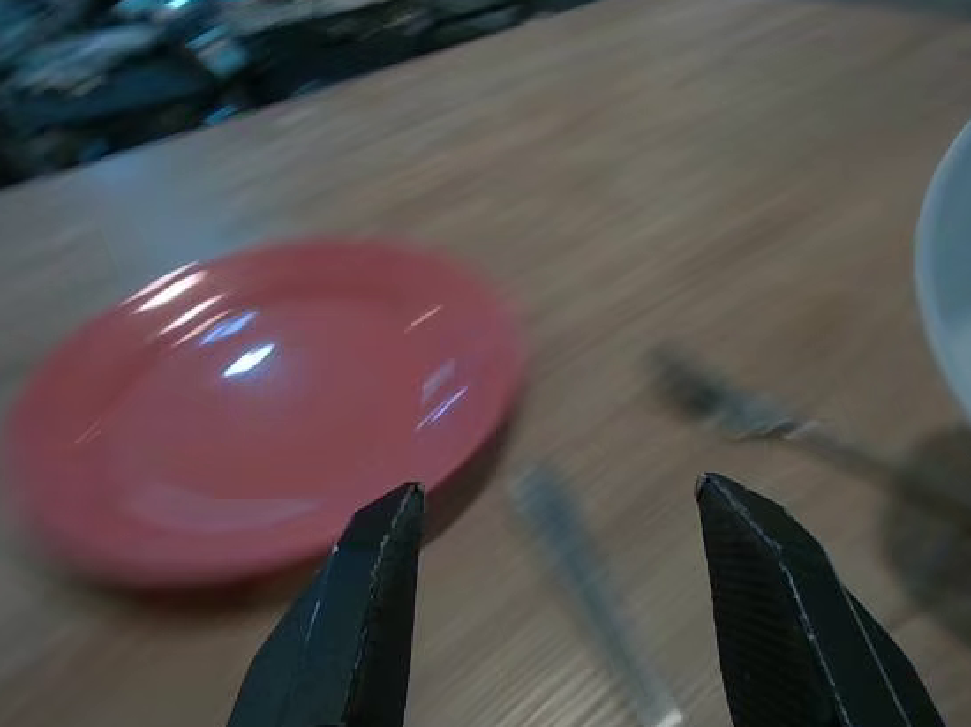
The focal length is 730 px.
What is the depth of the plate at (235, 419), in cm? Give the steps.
Physical size ≈ 19.2 cm
Opposite edges: (44, 532), (478, 277)
Apparent size = sqrt((478 - 44)^2 + (532 - 277)^2) = 503 px
Distance from the camera = focal length * physical size / apparent size = 730 * 19.2 / 503 = 27.9 cm
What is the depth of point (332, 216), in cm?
43.9
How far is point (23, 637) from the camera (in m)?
0.23
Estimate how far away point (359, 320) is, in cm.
33.6
